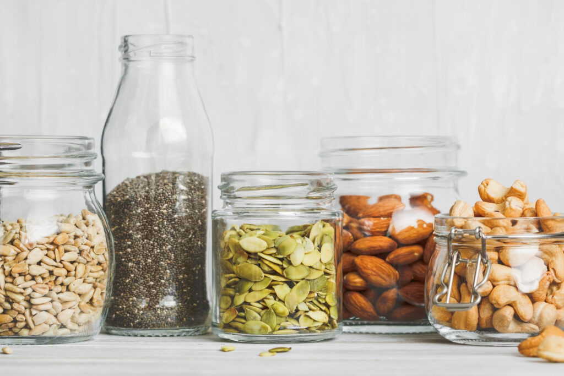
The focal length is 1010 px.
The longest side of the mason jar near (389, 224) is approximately 11.1 cm.
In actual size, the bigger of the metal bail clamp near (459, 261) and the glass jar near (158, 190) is the glass jar.
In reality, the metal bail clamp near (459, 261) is 2.3 cm wide.
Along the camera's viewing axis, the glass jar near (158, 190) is 55.8 cm out.
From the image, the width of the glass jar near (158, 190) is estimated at 6.0 cm.
